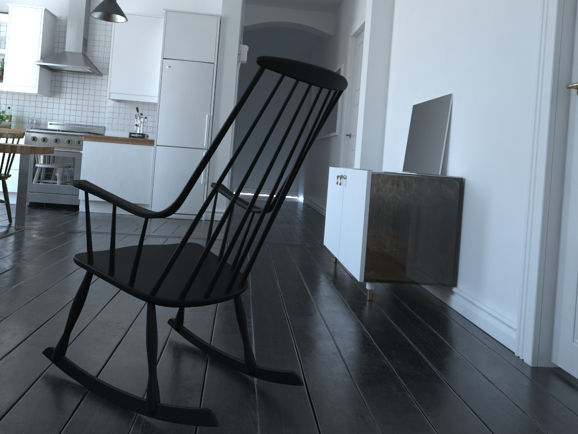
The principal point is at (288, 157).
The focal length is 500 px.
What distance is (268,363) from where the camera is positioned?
72.2 inches

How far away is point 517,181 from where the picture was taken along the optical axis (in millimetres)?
2252

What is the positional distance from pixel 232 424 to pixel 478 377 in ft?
3.23

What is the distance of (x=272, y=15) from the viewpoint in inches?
301

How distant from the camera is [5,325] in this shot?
201cm

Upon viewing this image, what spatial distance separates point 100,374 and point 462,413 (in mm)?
1175

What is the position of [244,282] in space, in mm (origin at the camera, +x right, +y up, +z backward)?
(-146, -406, -1622)

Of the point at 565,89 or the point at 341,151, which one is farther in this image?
the point at 341,151

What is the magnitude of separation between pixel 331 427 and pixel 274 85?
9.55 meters

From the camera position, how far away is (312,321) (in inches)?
92.7

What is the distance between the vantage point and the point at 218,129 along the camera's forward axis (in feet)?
19.0

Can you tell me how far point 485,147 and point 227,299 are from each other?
1.67 m

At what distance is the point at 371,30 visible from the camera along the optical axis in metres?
4.45

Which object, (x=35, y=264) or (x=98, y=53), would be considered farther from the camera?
(x=98, y=53)

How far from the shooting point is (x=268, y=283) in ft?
9.94

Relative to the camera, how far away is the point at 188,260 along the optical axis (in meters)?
1.78

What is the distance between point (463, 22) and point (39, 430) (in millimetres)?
2819

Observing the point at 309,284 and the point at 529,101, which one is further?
the point at 309,284

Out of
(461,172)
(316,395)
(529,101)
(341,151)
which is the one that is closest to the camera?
(316,395)

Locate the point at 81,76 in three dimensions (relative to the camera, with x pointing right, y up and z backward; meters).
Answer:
(-2.67, 1.05, -6.39)

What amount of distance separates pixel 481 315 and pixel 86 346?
1803 mm

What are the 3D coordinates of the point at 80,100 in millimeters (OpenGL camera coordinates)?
(-2676, 730, -6393)

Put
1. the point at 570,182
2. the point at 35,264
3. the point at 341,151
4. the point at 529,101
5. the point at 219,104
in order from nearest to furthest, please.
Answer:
1. the point at 570,182
2. the point at 529,101
3. the point at 35,264
4. the point at 219,104
5. the point at 341,151
